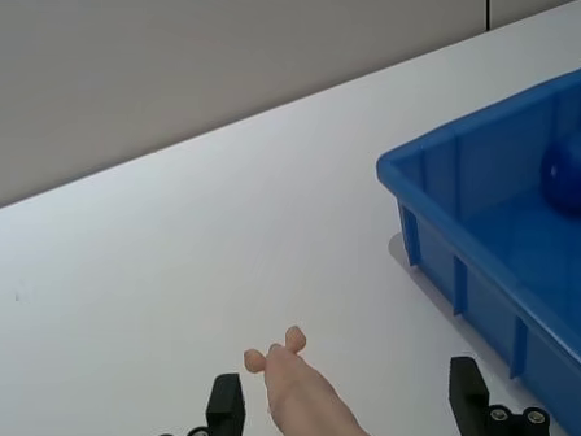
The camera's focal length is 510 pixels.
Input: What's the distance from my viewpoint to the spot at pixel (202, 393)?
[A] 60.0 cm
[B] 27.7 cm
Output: [B] 27.7 cm
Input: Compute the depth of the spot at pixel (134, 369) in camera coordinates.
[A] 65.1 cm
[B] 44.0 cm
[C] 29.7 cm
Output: [C] 29.7 cm
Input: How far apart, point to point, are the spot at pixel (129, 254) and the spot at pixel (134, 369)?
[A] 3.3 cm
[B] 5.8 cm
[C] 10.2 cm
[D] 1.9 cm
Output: [C] 10.2 cm
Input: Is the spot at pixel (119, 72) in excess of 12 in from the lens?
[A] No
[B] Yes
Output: [B] Yes
